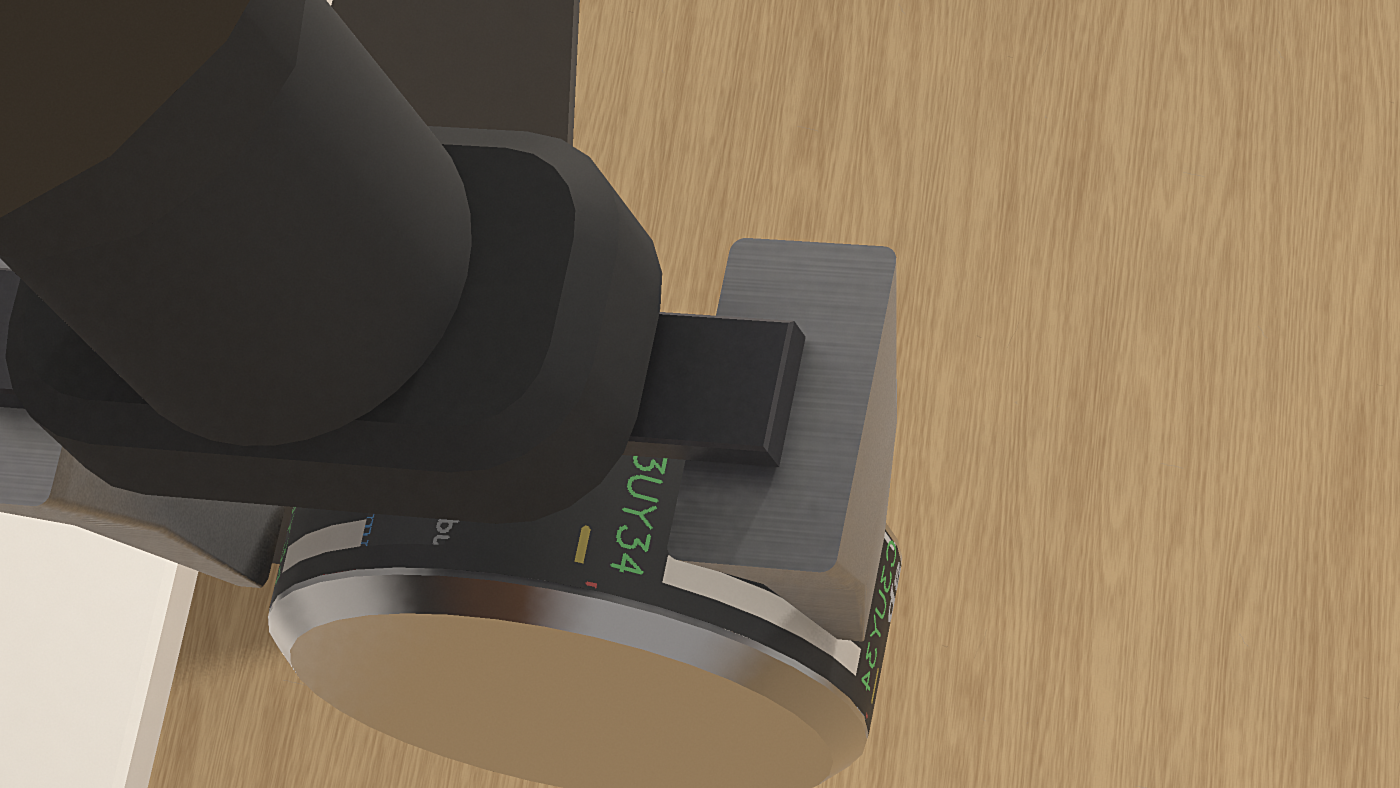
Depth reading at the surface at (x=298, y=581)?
Approximately 72.2 cm.

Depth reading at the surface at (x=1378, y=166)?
Approximately 218.8 cm.

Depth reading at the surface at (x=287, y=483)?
Approximately 65.0 cm.

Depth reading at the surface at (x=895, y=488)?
Approximately 205.9 cm.

